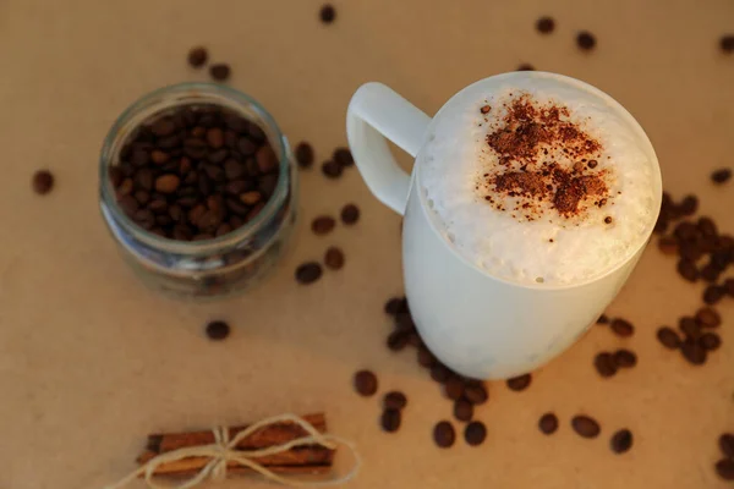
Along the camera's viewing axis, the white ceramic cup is 42.5 cm out.
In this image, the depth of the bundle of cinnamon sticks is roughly 49.5 cm.
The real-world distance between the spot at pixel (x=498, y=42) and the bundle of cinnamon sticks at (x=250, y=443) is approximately 22.3 cm.
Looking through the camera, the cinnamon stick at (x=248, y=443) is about 49.5 cm away.
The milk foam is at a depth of 39.7 cm.
